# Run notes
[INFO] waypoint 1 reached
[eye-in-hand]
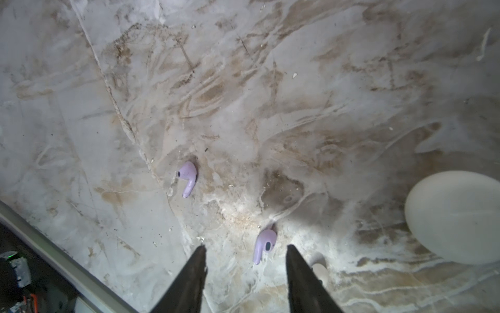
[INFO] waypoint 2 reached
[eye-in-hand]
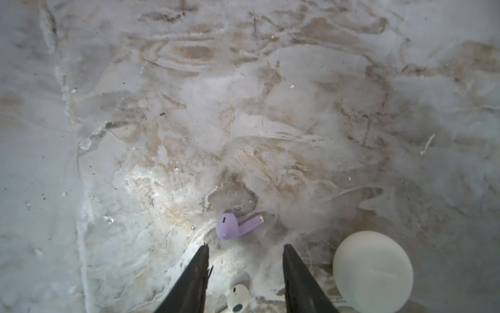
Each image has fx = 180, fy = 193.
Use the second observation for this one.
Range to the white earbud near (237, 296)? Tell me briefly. It's roughly 4.6 in from the lens.
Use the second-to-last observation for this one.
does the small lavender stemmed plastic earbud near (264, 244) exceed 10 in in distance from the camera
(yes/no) No
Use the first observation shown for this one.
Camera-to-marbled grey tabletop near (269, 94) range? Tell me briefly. It's about 5.7 in away.
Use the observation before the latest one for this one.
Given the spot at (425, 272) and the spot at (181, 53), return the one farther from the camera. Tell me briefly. Farther: the spot at (181, 53)
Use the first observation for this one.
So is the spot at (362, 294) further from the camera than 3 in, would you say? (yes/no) Yes
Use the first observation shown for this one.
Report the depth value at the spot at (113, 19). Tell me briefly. Roughly 7.4 in from the viewpoint.
